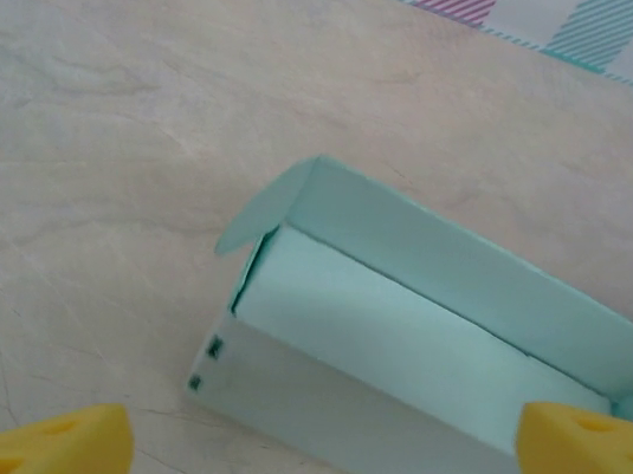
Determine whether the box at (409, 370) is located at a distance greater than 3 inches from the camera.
Yes.
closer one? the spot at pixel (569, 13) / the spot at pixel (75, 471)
spot at pixel (75, 471)
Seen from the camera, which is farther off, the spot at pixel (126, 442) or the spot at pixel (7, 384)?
spot at pixel (7, 384)
